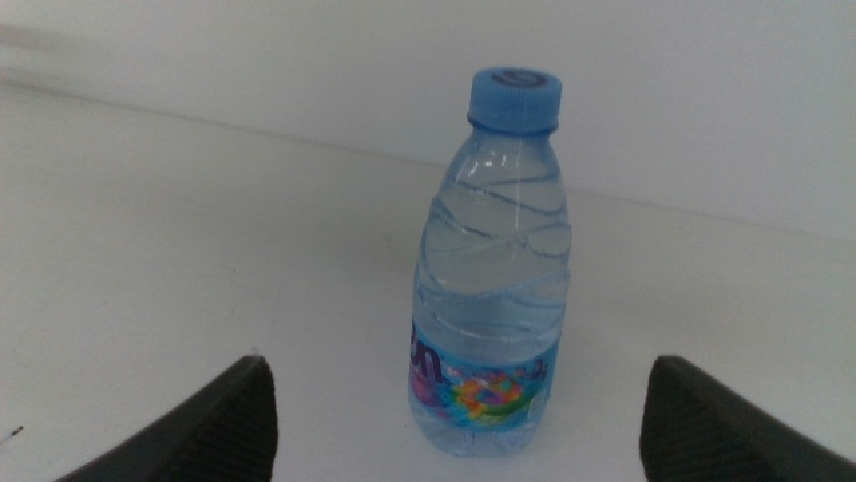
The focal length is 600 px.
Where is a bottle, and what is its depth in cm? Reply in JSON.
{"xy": [491, 276], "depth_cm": 21.5}
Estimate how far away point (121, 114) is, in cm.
61.5
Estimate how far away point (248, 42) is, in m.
0.534
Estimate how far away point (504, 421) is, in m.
0.248
